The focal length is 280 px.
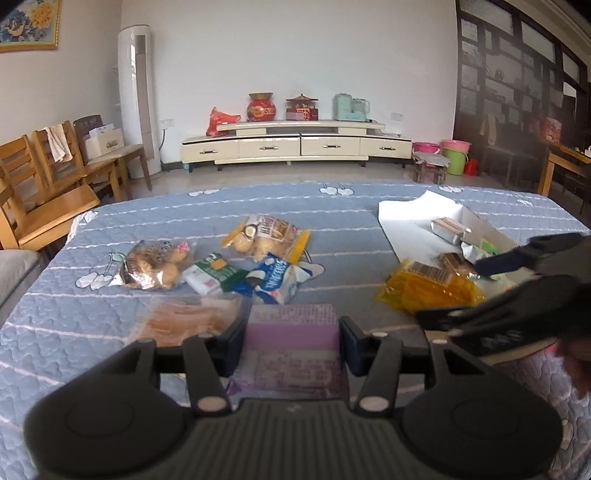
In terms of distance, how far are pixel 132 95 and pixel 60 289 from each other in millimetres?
2632

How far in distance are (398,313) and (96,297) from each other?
0.358 m

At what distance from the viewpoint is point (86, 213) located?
0.504 metres

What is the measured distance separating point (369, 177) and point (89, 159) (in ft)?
7.938

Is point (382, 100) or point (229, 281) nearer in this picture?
point (229, 281)

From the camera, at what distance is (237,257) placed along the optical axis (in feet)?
1.124

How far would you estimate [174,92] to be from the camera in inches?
89.12

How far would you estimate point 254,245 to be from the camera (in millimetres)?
331

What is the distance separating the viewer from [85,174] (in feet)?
4.299

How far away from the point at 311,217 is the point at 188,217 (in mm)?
217

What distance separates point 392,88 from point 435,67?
646mm

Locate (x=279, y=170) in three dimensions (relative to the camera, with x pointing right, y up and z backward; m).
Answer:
(-0.149, 0.824, -2.512)

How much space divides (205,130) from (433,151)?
2429 mm

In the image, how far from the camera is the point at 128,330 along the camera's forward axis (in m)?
0.242

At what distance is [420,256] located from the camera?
1.138 feet

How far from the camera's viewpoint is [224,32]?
77.65 inches

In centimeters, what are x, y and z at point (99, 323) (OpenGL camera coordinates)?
(-22.0, -7.3, -24.6)

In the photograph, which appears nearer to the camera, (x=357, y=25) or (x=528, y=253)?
(x=528, y=253)

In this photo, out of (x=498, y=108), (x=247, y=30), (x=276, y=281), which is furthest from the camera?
(x=498, y=108)

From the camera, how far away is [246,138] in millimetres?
2403

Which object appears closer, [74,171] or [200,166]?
[74,171]

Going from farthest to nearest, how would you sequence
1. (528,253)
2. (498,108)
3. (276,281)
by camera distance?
(498,108) → (276,281) → (528,253)

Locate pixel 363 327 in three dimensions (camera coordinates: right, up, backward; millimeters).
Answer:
(65, -66, -252)
